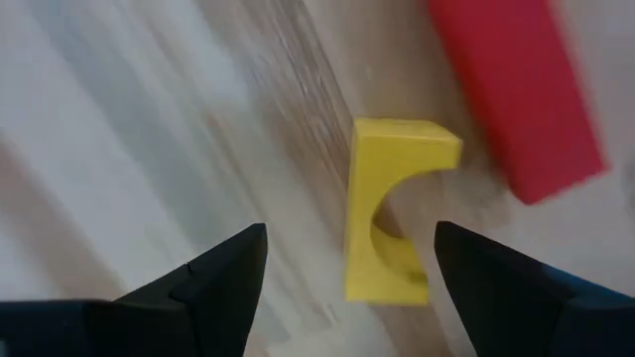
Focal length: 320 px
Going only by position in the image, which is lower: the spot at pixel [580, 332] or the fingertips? the spot at pixel [580, 332]
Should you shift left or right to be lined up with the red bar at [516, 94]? right
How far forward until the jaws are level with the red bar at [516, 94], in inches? 0.3 in
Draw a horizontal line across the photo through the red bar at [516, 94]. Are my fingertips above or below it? below
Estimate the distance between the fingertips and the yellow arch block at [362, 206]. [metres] 0.017 m
